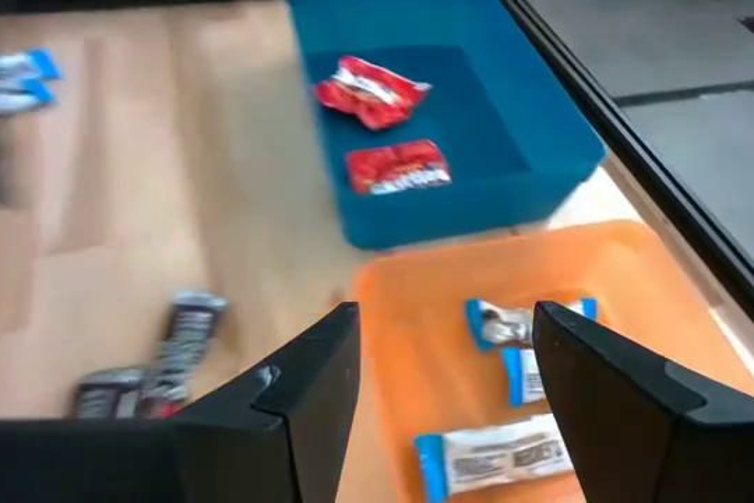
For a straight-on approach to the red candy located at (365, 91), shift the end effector 5.5 centimeters left and 4.5 centimeters up.
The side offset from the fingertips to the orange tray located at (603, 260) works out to 11.0 centimeters right.
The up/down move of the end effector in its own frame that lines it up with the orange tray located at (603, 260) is 5.6 centimeters down.
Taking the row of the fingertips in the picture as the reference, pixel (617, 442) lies below it.
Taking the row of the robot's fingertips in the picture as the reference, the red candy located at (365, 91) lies above it.
